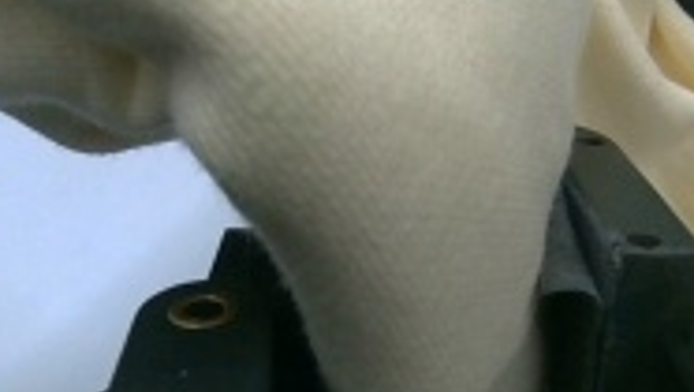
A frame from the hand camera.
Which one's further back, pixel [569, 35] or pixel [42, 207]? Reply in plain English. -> Of the two, pixel [569, 35] and pixel [42, 207], the farther is pixel [42, 207].
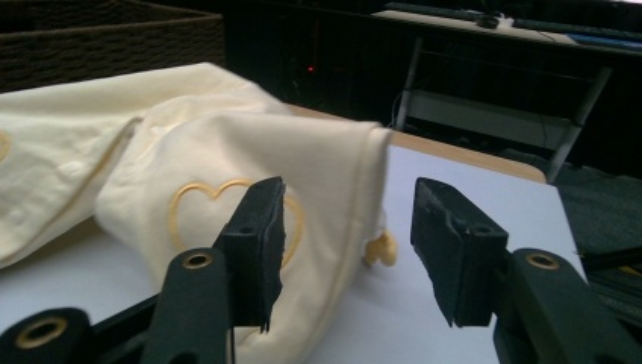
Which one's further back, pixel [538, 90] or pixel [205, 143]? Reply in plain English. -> Of the two, pixel [538, 90] and pixel [205, 143], the farther is pixel [538, 90].
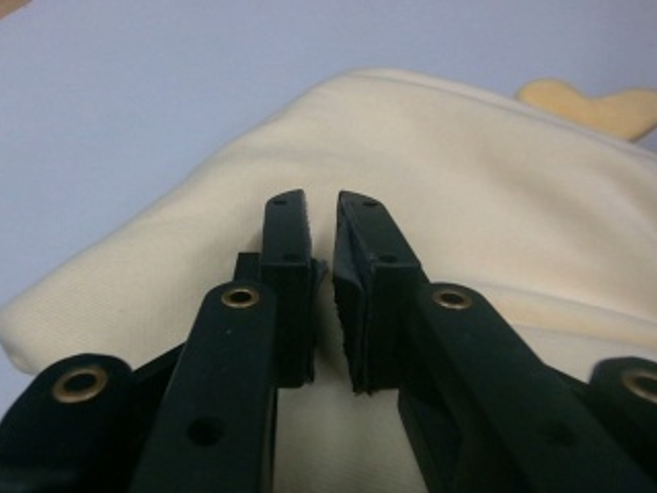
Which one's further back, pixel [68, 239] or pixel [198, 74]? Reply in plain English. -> Of the two, pixel [68, 239] and pixel [198, 74], the farther is pixel [198, 74].
